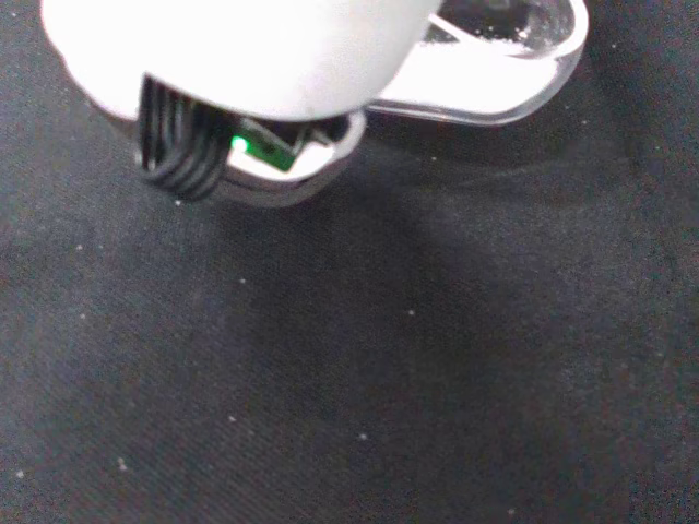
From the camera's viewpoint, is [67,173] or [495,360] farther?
[67,173]

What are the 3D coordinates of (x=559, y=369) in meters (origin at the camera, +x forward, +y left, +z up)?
(0.097, -0.030, -0.015)

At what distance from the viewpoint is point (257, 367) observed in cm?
10.2

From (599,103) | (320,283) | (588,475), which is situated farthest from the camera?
(599,103)

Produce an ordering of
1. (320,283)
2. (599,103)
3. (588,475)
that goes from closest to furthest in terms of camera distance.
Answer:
(588,475)
(320,283)
(599,103)

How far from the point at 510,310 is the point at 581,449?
2.3cm

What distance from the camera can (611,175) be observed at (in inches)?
4.69

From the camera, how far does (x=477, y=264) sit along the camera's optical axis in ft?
0.360

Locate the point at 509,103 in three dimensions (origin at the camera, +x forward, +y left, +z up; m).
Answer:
(0.116, -0.027, 0.028)

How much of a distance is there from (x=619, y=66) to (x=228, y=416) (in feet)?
0.340

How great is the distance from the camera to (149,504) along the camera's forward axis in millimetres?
91

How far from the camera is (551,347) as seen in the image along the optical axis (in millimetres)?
99

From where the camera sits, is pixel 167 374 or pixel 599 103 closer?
pixel 167 374

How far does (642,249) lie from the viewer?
0.109 metres

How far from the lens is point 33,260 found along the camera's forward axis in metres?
0.119

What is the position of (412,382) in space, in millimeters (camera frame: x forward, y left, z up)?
(98, -9, -18)

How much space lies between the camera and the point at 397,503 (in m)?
0.088

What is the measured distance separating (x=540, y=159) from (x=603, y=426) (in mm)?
52

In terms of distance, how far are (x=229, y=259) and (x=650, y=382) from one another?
6.9 centimetres

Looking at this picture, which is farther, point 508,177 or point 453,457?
point 508,177

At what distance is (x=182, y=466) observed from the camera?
0.307ft

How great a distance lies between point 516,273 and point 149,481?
0.063 metres

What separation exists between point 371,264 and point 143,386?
41 mm
